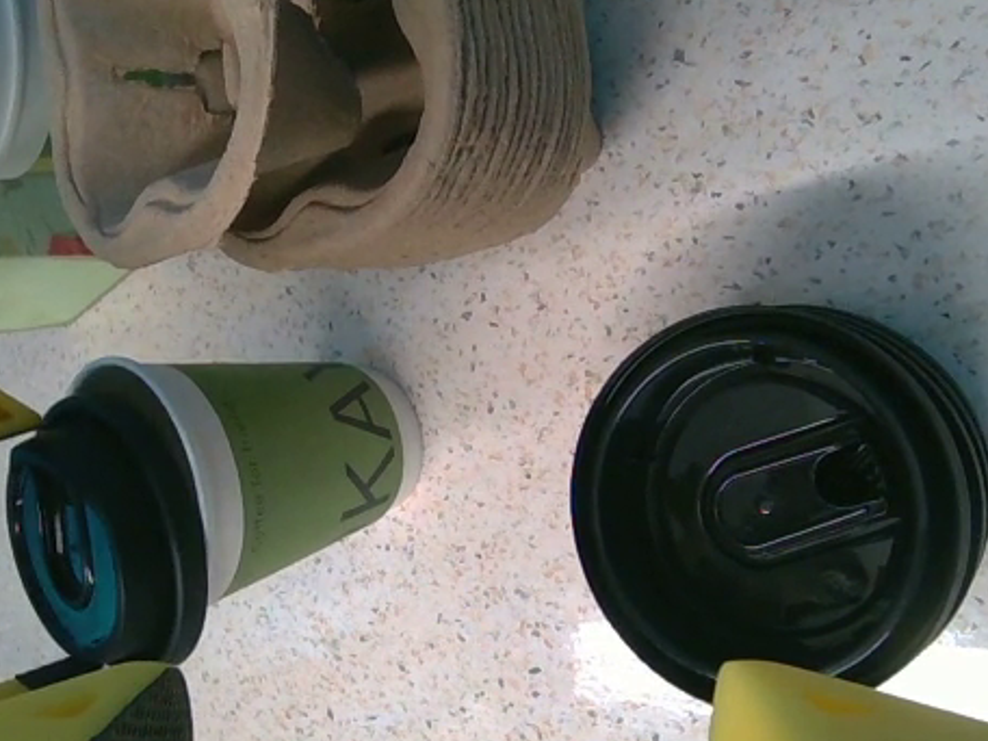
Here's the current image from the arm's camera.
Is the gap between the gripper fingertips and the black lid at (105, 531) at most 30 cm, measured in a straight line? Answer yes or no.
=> Yes.
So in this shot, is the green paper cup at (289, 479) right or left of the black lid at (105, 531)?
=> Right.
